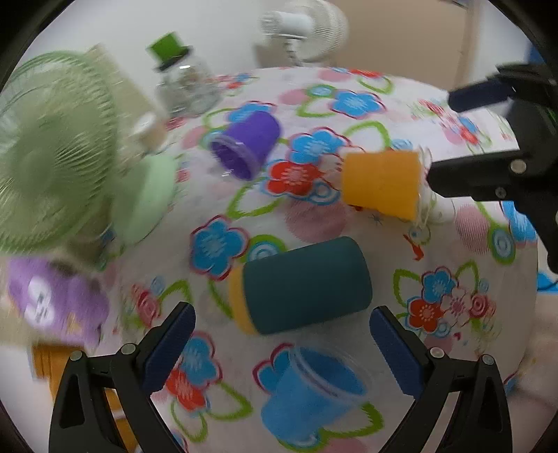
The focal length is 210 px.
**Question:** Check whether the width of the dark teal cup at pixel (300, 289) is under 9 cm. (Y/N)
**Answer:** Y

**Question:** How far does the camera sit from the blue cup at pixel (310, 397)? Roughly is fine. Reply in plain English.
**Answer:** The range from the camera to the blue cup at pixel (310, 397) is 12 cm.

